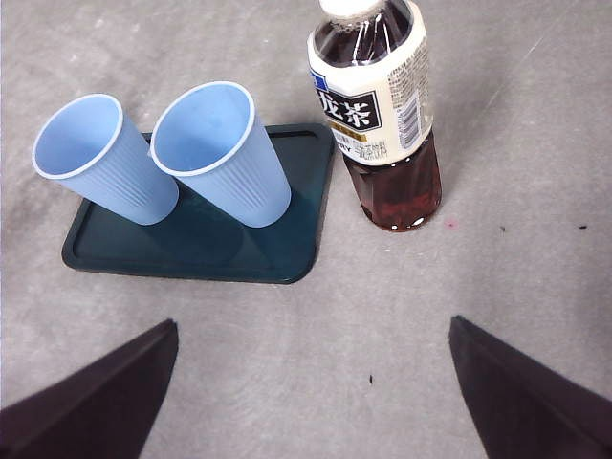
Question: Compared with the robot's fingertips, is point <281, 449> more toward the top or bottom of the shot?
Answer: Point <281, 449> is nearer the bottom of the shot than the robot's fingertips.

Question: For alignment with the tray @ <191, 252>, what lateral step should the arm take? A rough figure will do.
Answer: Around 11 centimeters to the left.

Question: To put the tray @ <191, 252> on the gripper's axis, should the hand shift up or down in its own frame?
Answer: You'd move down.

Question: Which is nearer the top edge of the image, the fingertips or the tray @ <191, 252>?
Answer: The tray @ <191, 252> is closer to the top edge than the fingertips.

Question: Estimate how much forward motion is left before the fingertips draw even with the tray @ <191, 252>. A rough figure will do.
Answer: Close to 25 centimeters.

